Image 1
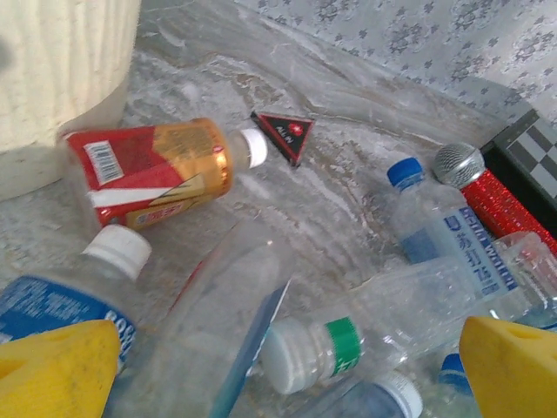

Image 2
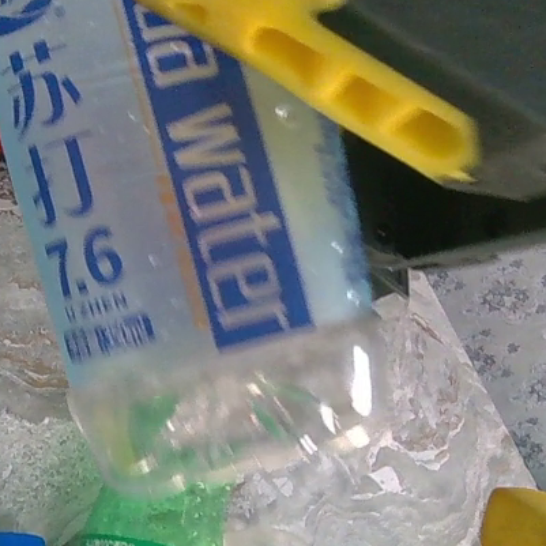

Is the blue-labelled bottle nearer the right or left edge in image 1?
right
